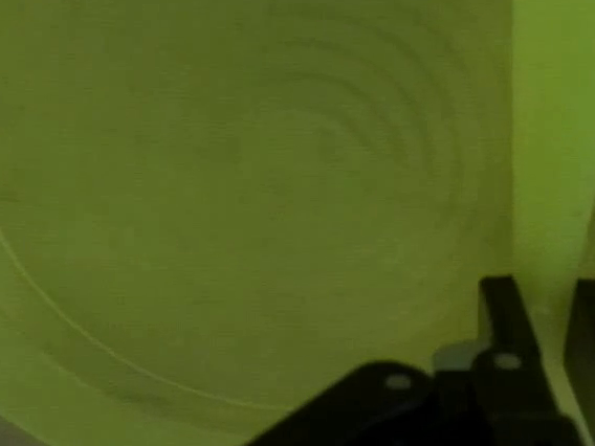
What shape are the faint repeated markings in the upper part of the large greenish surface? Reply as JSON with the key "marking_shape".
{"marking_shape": "curved arcs"}
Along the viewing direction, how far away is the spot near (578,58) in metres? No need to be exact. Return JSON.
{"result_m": 0.13}
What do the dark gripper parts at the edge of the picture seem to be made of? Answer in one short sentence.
They seem to be made of black plastic or metal.
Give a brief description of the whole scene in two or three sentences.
A broad, dull green surface fills most of the view, with faint curved lines on it and a brighter green strip down the right side. Dark gripper parts reach in from the bottom right. The picture is dim and has a strong green tint.
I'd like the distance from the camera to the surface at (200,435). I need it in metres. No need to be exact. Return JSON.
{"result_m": 0.21}
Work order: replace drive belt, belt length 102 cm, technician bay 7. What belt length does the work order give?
102 cm
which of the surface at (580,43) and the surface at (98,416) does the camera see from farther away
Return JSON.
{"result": "surface at (98,416)"}
